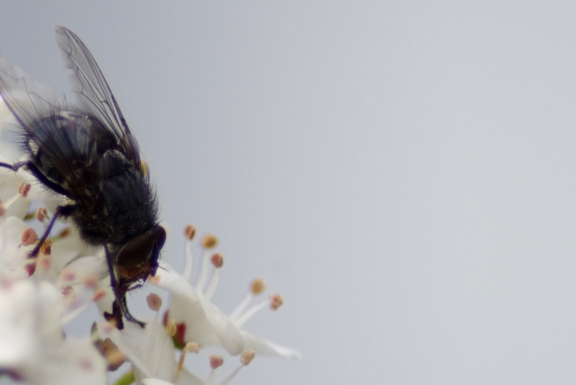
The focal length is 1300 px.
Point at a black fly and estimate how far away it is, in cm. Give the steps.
Pixel: (88, 166)
Endpoints: (56, 29), (141, 322)
Size in pixels = √((141 − 56)² + (322 − 29)²) = 305 px
True size ≈ 1.3 cm
Depth = focal length × true size ÷ size in pixels = 1300 × 1.3 ÷ 305 = 5.5 cm
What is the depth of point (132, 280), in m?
0.054
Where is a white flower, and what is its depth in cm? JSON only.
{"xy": [210, 315], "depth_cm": 5.5}
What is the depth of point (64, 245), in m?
0.055
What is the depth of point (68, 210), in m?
0.054
